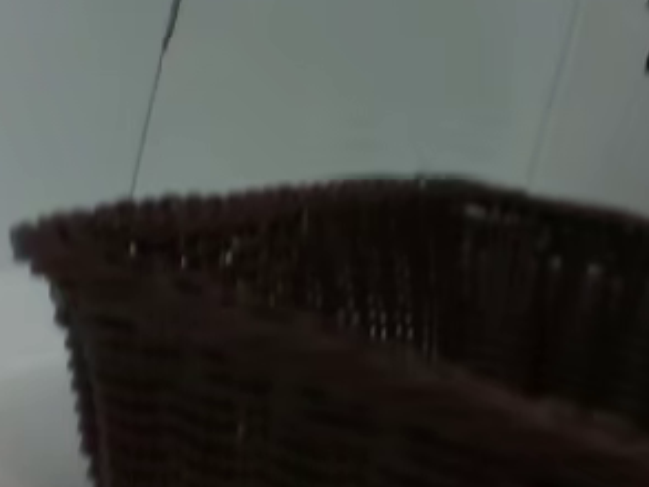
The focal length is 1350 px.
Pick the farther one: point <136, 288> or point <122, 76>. point <122, 76>
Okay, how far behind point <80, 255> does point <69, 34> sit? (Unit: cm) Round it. 26
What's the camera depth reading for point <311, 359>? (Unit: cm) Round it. 34
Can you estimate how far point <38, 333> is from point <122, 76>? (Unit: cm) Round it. 14
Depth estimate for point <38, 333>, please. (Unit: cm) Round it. 63
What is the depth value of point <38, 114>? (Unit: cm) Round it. 65
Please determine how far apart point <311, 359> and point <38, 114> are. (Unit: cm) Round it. 35
